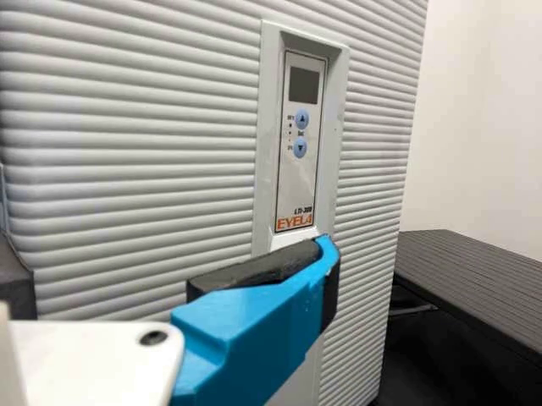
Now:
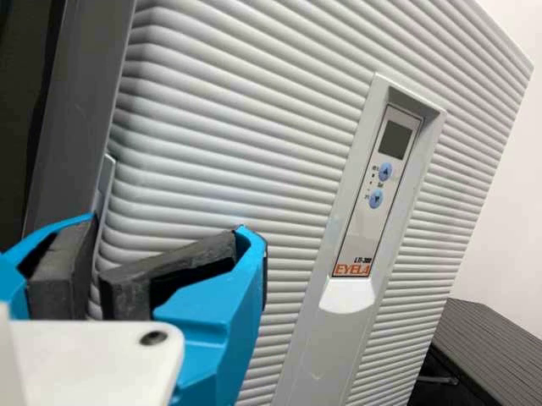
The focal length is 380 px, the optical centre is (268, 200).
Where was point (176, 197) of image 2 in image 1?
[79, 187]
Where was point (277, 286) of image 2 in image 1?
[219, 253]
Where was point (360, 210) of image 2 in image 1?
[286, 162]
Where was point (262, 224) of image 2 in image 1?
[183, 196]
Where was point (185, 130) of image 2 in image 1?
[68, 116]
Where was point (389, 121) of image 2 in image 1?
[292, 67]
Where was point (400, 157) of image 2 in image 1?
[314, 102]
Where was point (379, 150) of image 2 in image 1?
[290, 99]
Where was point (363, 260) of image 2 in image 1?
[303, 210]
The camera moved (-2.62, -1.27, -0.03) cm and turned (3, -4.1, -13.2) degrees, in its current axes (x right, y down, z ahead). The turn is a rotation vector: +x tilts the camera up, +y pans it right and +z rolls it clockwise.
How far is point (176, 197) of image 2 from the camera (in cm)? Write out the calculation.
Same point in image 1: (79, 187)
Lens distortion: small
Corrected for the turn = (79, 187) rotated by (-3, 4.1, 13.2) degrees = (117, 169)
Disparity in x = 117 - 176 = -59 px
Pixels from centre = 117 - 268 = -151 px
Depth = (focal length * move right - pixels from centre * move ahead) / disparity = (380 * (-2.62) - (-151) * (-0.03)) / (-59) = (-995.6 - 4.53) / (-59) = -1000.13 / (-59) = 17.0 cm
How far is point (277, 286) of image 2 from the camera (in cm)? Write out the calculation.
Same point in image 1: (219, 253)
Lens distortion: small
Corrected for the turn = (219, 253) rotated by (-3, 4.1, 13.2) degrees = (233, 263)
Disparity in x = 233 - 277 = -44 px
Pixels from centre = 233 - 268 = -35 px
Depth = (focal length * move right - pixels from centre * move ahead) / disparity = (380 * (-2.62) - (-35) * (-0.03)) / (-44) = (-995.6 - 1.05) / (-44) = -996.65 / (-44) = 22.7 cm
